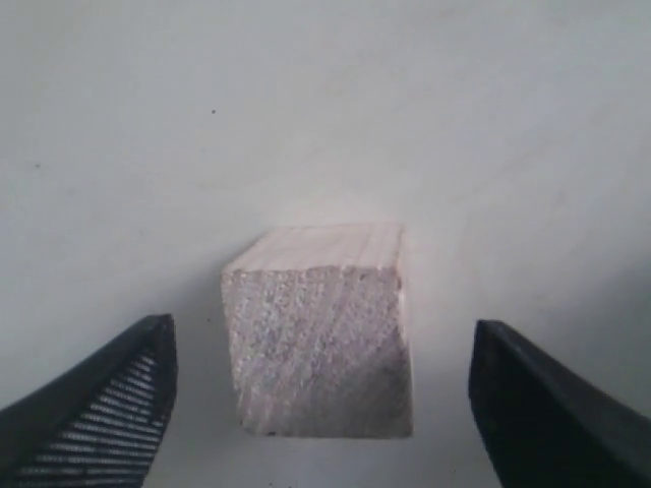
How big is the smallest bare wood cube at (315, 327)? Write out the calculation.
Physical span ≈ 6.6 cm
Opposite edges: (310, 227), (322, 437)
Apparent span = sqrt((322 - 310)^2 + (437 - 227)^2) = 210 px
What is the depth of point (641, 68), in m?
0.150
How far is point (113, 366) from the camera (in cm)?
9.0
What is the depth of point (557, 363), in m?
0.096
